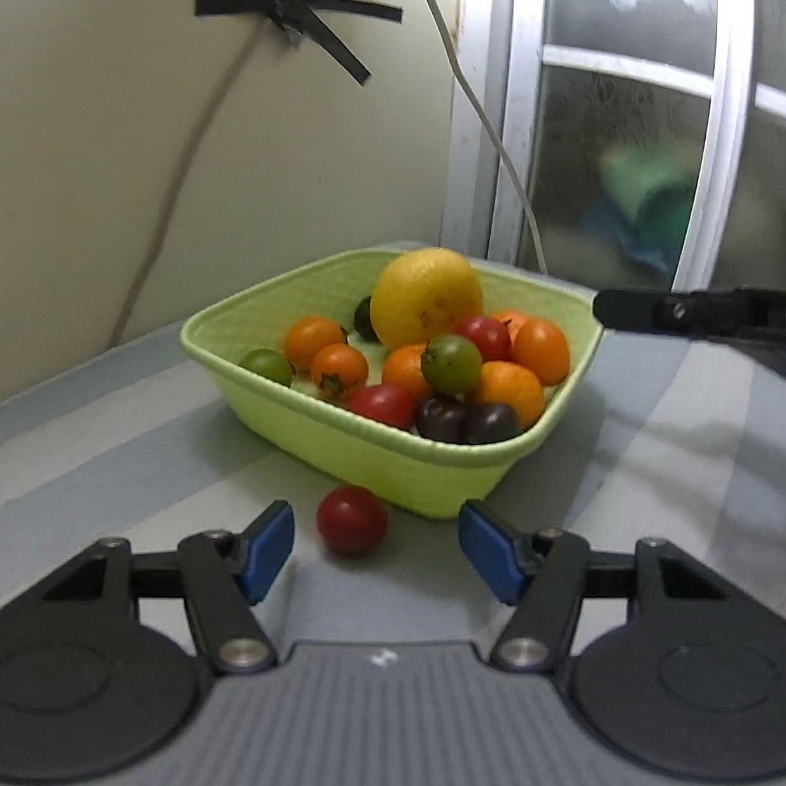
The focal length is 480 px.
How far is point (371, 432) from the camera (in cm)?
15.4
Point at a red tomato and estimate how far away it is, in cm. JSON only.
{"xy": [352, 519], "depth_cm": 17.1}
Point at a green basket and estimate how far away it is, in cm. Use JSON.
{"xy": [422, 475], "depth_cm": 16.3}
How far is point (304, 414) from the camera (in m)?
0.170
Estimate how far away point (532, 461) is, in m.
0.224
